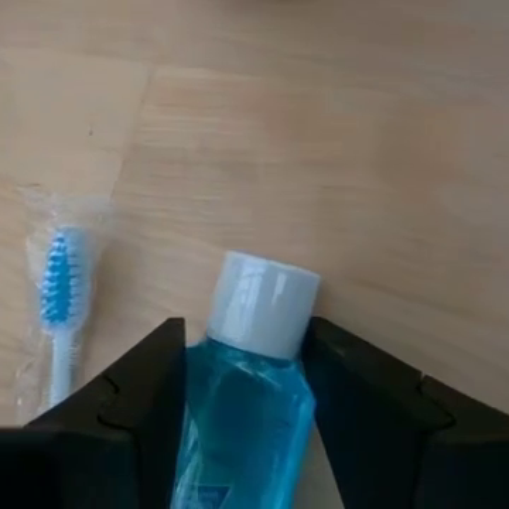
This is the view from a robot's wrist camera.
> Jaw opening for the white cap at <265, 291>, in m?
0.022m
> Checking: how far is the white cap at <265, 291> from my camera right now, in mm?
98mm
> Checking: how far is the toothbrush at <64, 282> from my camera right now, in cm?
12.9cm
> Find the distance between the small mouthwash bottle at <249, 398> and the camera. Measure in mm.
96mm
